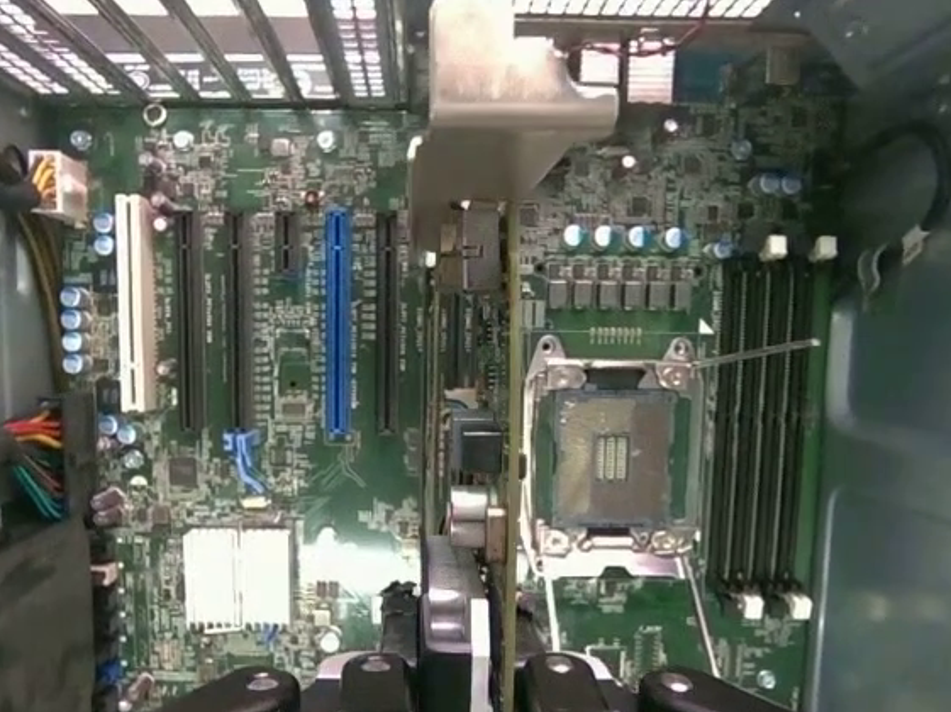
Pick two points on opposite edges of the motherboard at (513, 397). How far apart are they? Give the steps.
Real size ~ 30.4 cm
Edge pixels: (98, 399), (818, 397)
Size in the image = sqrt((818 - 98)**2 + (399 - 397)**2) = 720 px
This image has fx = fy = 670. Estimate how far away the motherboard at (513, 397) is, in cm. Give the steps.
Depth = focal length * real size / size in the image = 670 * 30.4 / 720 = 28.3 cm
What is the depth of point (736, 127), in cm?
27.3
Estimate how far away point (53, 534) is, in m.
0.240
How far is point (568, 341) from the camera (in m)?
0.280
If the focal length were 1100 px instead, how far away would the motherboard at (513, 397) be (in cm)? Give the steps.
Depth = focal length * real size / size in the image = 1100 * 30.4 / 720 = 46.4 cm
